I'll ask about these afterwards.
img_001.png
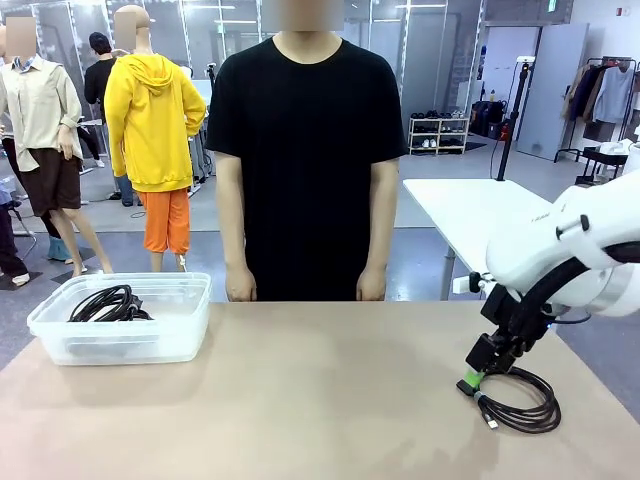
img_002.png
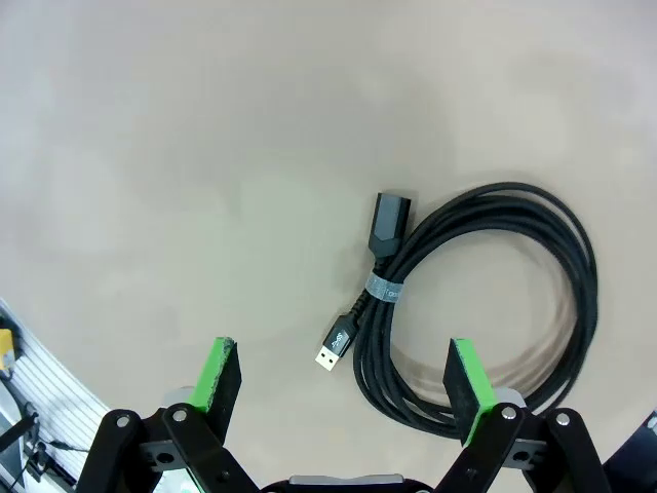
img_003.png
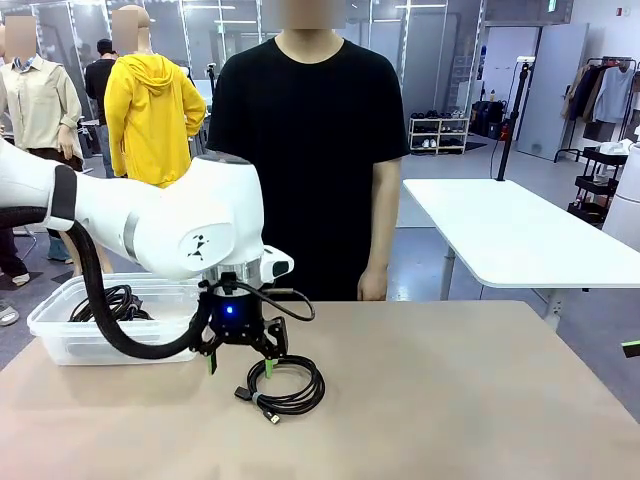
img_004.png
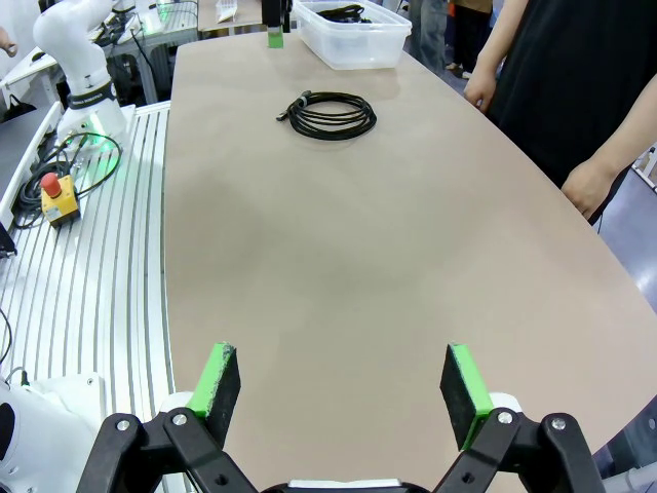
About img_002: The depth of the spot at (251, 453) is 25.8cm.
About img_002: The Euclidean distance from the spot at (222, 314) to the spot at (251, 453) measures 12.0cm.
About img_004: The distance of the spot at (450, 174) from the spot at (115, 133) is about 81.4cm.
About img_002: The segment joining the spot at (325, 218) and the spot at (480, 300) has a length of 10.2cm.
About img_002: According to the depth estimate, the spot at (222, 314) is 23.1cm from the camera.
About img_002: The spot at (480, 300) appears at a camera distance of 20.3cm.
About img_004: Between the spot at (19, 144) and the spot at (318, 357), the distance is 101.8cm.
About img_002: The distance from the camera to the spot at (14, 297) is 27.1cm.
